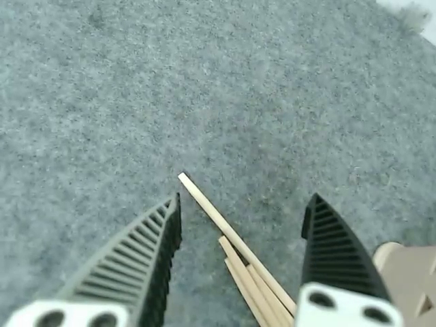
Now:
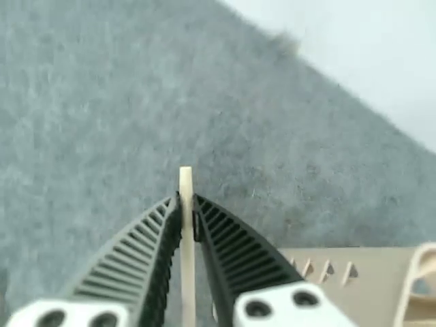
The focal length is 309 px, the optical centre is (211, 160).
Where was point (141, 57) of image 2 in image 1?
[257, 20]
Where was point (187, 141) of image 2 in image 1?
[306, 119]
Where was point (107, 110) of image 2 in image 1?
[223, 74]
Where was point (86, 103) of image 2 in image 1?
[201, 64]
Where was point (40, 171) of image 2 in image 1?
[153, 135]
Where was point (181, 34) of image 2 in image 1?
out of view
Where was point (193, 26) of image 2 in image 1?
out of view
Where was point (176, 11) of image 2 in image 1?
out of view
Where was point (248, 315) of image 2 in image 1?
on the gripper
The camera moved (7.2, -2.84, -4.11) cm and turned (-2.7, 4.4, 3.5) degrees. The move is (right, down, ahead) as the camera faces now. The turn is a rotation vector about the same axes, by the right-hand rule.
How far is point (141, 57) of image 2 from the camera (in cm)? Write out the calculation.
Same point in image 1: (257, 20)
Lens distortion: small
Without the rotation = (257, 20) rotated by (2.7, -4.4, -3.5) degrees = (225, 1)
Shift in x = 225 - 141 = 84 px
Pixels from centre = 225 - 211 = 14 px
Depth = (focal length * move right - pixels from centre * move ahead) / shift = (309 * 7.2 - 14 * (-4.11)) / 84 = (2224.8 - (-57.54)) / 84 = 2282.34 / 84 = 27.2 cm
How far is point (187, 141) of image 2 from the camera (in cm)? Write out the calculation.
Same point in image 1: (306, 119)
Lens distortion: small
Without the rotation = (306, 119) rotated by (2.7, -4.4, -3.5) degrees = (278, 100)
Shift in x = 278 - 187 = 91 px
Pixels from centre = 278 - 211 = 67 px
Depth = (focal length * move right - pixels from centre * move ahead) / shift = (309 * 7.2 - 67 * (-4.11)) / 91 = (2224.8 - (-275.37)) / 91 = 2500.17 / 91 = 27.5 cm
